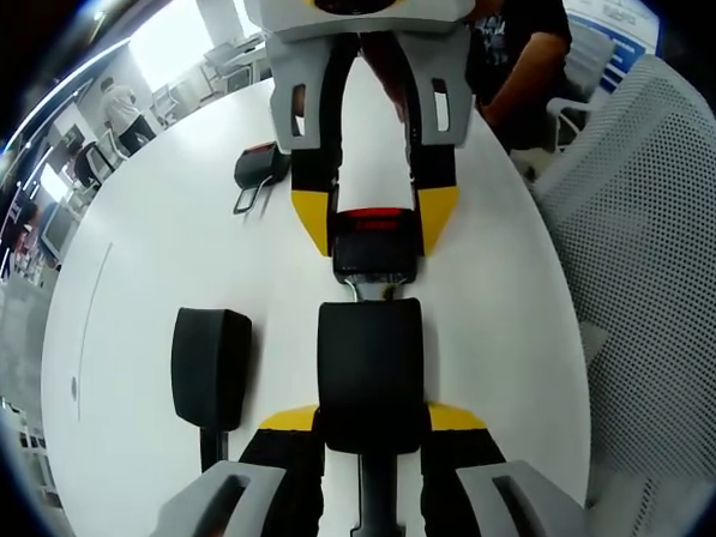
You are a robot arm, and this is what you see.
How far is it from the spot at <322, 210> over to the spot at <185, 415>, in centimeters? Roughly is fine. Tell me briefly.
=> The Euclidean distance from the spot at <322, 210> to the spot at <185, 415> measures 15 cm.
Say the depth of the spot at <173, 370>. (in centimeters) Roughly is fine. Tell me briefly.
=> The distance from the camera to the spot at <173, 370> is 12 cm.
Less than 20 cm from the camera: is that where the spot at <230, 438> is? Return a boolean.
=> True
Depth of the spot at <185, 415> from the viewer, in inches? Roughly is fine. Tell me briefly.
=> The spot at <185, 415> sits 4 in from the camera.
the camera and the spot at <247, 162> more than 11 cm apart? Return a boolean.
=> True
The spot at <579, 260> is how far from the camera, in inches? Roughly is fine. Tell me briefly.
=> In camera coordinates, the spot at <579, 260> has a depth of 6 in.
